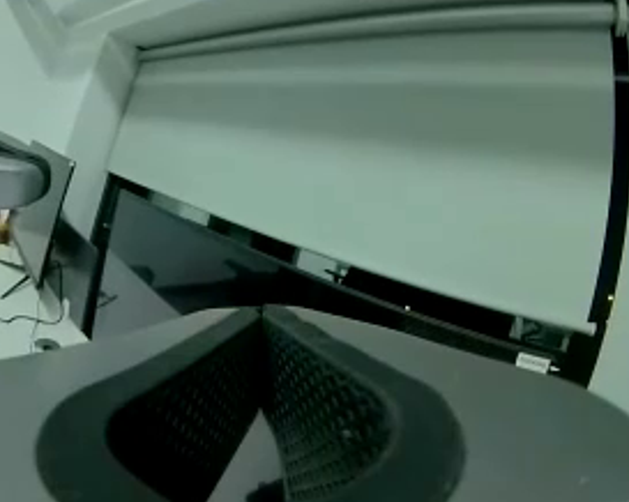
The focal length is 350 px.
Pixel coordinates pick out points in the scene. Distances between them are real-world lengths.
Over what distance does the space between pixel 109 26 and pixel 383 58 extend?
1.343 metres

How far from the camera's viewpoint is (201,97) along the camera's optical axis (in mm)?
1099

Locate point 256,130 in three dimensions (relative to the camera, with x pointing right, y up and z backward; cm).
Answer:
(-16.4, 34.5, -95.5)

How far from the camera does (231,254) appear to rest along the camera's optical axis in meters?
0.394

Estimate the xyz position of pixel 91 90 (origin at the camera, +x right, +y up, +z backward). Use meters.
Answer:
(-1.034, 0.691, -1.281)

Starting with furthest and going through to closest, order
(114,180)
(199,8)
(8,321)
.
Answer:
(114,180)
(199,8)
(8,321)

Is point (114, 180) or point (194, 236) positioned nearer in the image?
point (194, 236)

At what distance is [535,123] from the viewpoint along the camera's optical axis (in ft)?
1.952

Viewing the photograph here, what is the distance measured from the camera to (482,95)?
0.643m

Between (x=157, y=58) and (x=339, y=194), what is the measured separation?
1.146m

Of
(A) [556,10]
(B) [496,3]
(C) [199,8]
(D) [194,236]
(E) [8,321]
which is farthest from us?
(C) [199,8]

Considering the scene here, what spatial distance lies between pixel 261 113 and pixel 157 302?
675 mm

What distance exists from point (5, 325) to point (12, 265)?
449 millimetres

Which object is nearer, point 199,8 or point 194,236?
point 194,236

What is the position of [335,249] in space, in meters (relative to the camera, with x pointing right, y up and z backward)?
(0.047, 0.002, -0.816)

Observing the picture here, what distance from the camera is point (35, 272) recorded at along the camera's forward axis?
0.844m

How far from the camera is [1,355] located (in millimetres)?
641

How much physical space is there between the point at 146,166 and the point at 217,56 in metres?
0.530

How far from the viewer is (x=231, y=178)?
0.998m

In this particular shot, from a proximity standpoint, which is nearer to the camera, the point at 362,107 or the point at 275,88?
the point at 362,107

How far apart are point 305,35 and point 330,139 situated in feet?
1.071

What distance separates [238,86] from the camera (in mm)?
1005

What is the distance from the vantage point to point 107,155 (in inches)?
57.00
